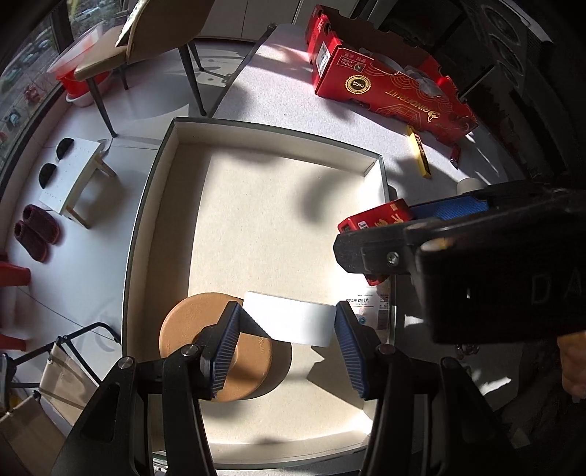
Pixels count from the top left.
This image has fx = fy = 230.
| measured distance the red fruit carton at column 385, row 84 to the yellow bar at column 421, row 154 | 11.6 centimetres |
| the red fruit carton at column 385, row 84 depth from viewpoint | 21.9 centimetres |
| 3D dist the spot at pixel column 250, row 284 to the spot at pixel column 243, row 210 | 6.3 centimetres |
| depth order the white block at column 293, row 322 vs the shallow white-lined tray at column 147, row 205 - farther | the shallow white-lined tray |
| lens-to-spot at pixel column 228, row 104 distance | 21.9 centimetres |
